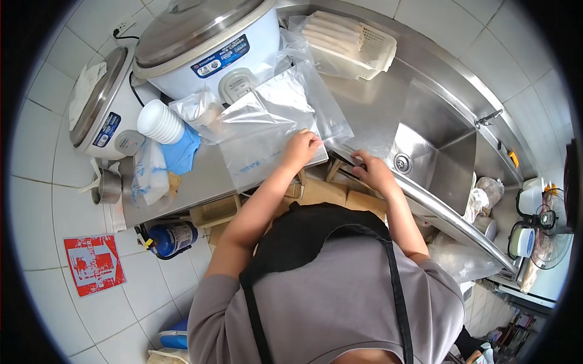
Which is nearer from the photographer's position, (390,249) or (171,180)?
(390,249)

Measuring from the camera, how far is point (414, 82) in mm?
575

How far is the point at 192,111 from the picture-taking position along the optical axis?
1.183ft

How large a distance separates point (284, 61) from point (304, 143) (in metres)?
0.327

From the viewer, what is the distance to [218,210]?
1118mm

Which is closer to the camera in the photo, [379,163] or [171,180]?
[379,163]

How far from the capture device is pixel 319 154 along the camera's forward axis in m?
0.484

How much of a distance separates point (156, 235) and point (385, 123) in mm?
1023

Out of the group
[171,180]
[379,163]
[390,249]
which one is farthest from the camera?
[171,180]

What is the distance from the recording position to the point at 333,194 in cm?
132.2

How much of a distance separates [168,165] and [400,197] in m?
0.672

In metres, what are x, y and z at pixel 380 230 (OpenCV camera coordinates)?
(0.135, 0.069, 0.267)

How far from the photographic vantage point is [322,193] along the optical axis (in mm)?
1311

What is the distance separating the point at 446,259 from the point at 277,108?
130.6 cm

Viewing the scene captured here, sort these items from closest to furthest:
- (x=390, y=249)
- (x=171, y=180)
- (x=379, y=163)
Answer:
(x=390, y=249) < (x=379, y=163) < (x=171, y=180)

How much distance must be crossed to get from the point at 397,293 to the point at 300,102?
478mm

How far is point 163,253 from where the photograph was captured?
0.646 meters

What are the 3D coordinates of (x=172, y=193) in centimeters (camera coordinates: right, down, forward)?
(-38.6, 2.1, 49.7)

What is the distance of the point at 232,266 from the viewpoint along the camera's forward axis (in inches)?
11.47

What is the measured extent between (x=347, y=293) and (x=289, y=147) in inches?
13.21

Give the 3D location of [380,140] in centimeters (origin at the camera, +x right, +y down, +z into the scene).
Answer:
(26.8, -14.3, 52.6)

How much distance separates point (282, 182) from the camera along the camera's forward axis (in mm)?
401
